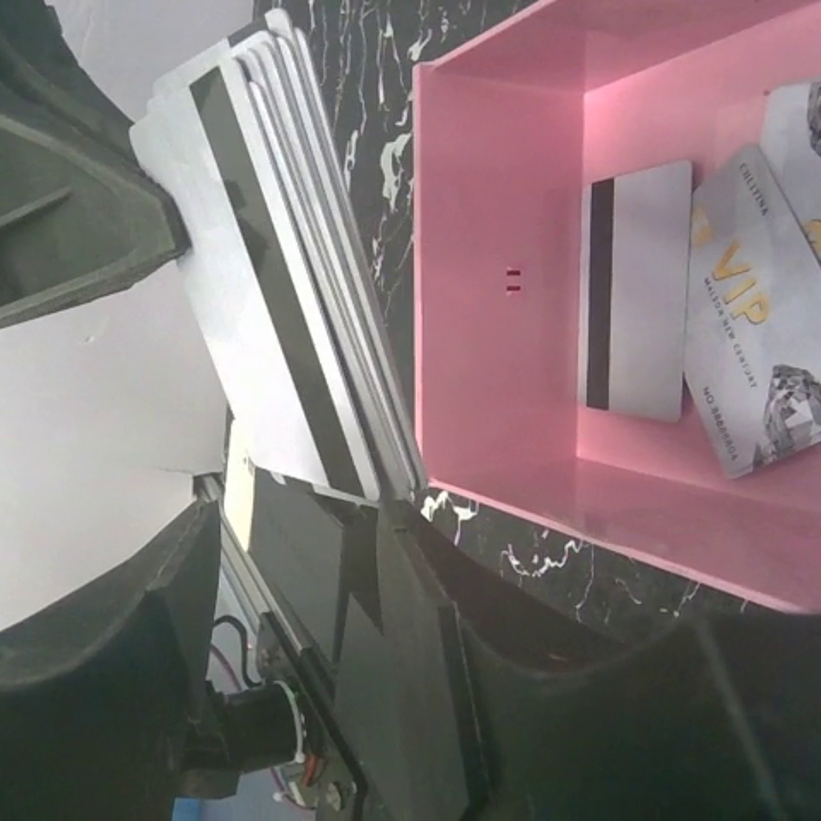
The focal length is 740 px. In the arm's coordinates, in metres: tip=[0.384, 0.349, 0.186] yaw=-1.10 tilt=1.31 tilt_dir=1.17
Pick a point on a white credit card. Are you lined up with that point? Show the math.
White credit card: at (787, 389)
Spot straight below the gripper: (814, 471)
Offset right in the image ≈ -0.001 m
Offset up in the image ≈ 0.024 m
Image right, in the arm's axes = (cos(yaw), sin(yaw)) = (cos(-1.10), sin(-1.10)) = (0.454, -0.891)
Image up, in the arm's axes = (-sin(yaw), cos(yaw)) = (0.891, 0.454)
Move = offset right · image right + offset up · image up = -0.001 · (0.454, -0.891) + 0.024 · (0.891, 0.454) = (0.021, 0.012) m
Target = tip + move = (0.384, 0.349) + (0.021, 0.012) = (0.405, 0.361) m
Distance to move = √(0.021² + 0.012²) = 0.024 m
Lined up (within 0.02 m)? 0.024 ≥ 0.02, so no
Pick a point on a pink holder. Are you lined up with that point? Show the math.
Pink holder: at (601, 89)
Spot straight below the gripper: (814, 471)
Offset right in the image ≈ -0.074 m
Offset up in the image ≈ 0.134 m
Image right, in the arm's axes = (cos(yaw), sin(yaw)) = (cos(-1.10), sin(-1.10)) = (0.454, -0.891)
Image up, in the arm's axes = (-sin(yaw), cos(yaw)) = (0.891, 0.454)
Move = offset right · image right + offset up · image up = -0.074 · (0.454, -0.891) + 0.134 · (0.891, 0.454) = (0.086, 0.127) m
Target = tip + move = (0.384, 0.349) + (0.086, 0.127) = (0.470, 0.476) m
Distance to move = √(0.086² + 0.127²) = 0.153 m
Lined up (within 0.02 m)? 0.153 ≥ 0.02, so no
